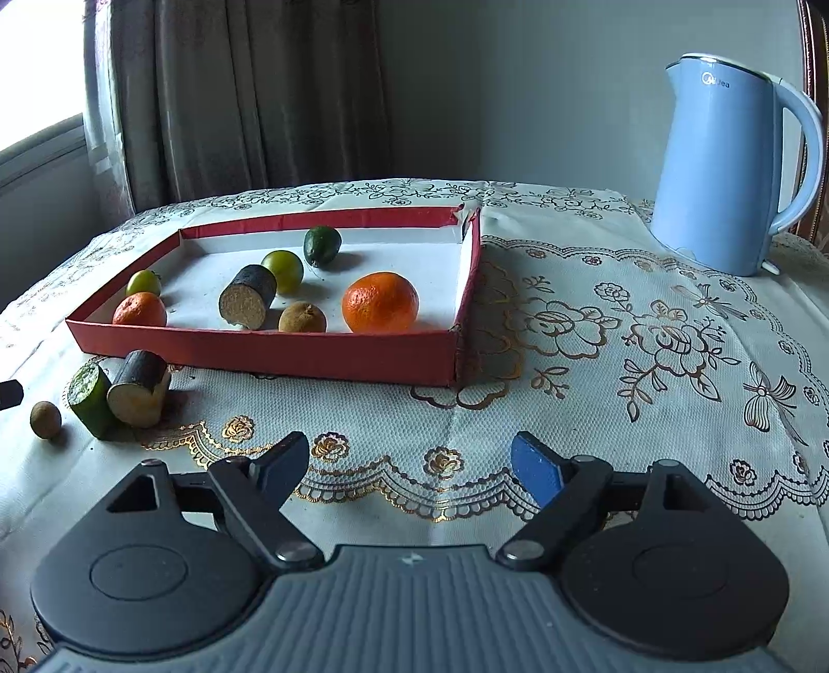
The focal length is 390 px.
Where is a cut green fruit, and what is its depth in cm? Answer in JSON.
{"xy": [324, 242], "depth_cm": 30.4}
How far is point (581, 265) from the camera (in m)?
0.31
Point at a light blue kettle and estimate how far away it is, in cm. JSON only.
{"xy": [718, 197], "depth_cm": 27.5}
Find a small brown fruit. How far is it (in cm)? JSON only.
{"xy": [300, 316], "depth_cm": 21.5}
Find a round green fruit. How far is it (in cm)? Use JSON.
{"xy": [286, 267], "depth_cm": 26.8}
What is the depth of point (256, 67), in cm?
71.6
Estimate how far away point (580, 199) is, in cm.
47.0
